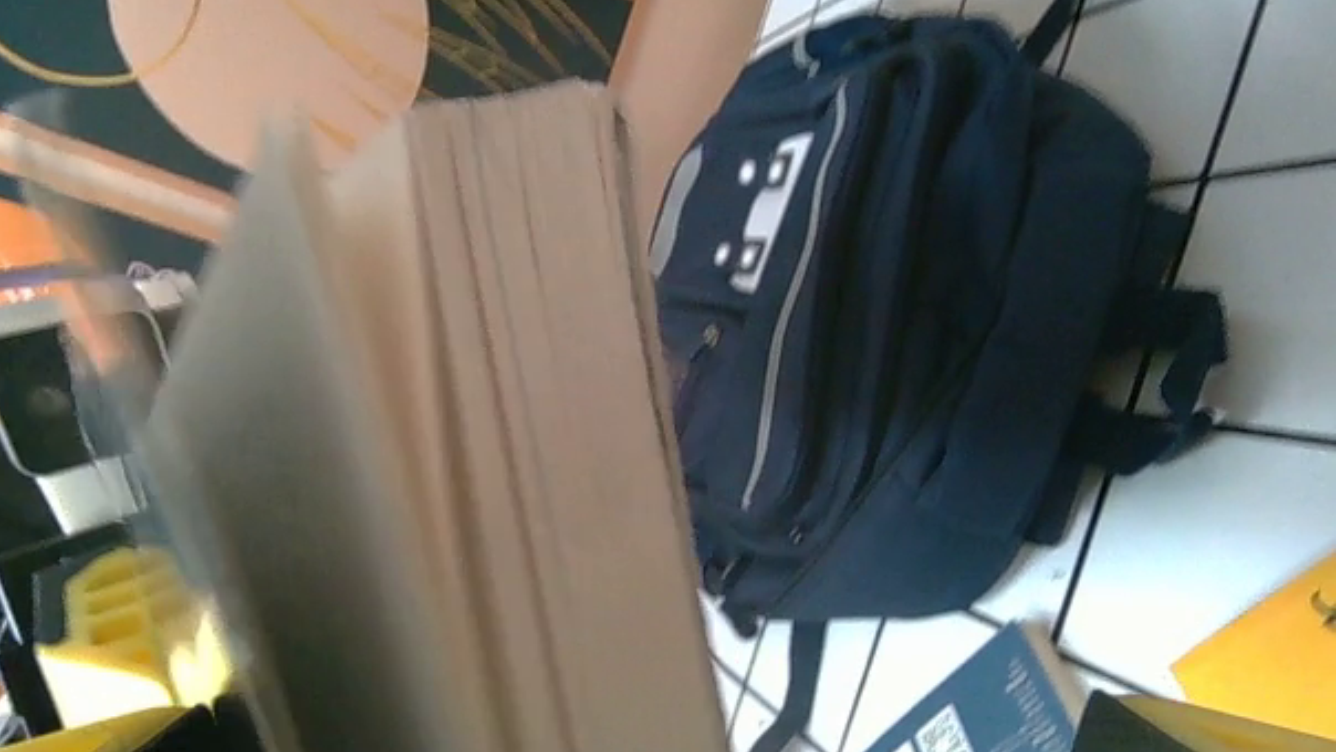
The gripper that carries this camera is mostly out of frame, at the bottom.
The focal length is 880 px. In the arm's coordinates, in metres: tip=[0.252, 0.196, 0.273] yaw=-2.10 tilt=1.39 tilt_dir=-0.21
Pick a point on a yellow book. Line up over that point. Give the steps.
Yellow book: pixel (1264, 669)
Going straight down, the gripper lands: right of the image
Offset right in the image ≈ -0.048 m
Offset up in the image ≈ 0.090 m
Image right, in the arm's axes = (cos(yaw), sin(yaw)) = (cos(-2.10), sin(-2.10)) = (-0.505, -0.863)
Image up, in the arm's axes = (-sin(yaw), cos(yaw)) = (0.863, -0.505)
Move = offset right * image right + offset up * image up = -0.048 * (-0.505, -0.863) + 0.090 * (0.863, -0.505) = (0.102, -0.004) m
Target = tip + move = (0.252, 0.196) + (0.102, -0.004) = (0.354, 0.192) m
Distance to move = sqrt(0.102^2 + (-0.004)^2) = 0.102 m
Already lined up (within 0.02 m)? 0.102 >= 0.02, so no
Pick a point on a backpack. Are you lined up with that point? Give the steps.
Backpack: pixel (910, 237)
Going straight down, the gripper lands: right of the image
Offset right in the image ≈ -0.054 m
Offset up in the image ≈ 0.269 m
Image right, in the arm's axes = (cos(yaw), sin(yaw)) = (cos(-2.10), sin(-2.10)) = (-0.505, -0.863)
Image up, in the arm's axes = (-sin(yaw), cos(yaw)) = (0.863, -0.505)
Move = offset right * image right + offset up * image up = -0.054 * (-0.505, -0.863) + 0.269 * (0.863, -0.505) = (0.259, -0.089) m
Target = tip + move = (0.252, 0.196) + (0.259, -0.089) = (0.511, 0.107) m
Distance to move = sqrt(0.259^2 + (-0.089)^2) = 0.274 m
Lined up (within 0.02 m)? 0.274 >= 0.02, so no
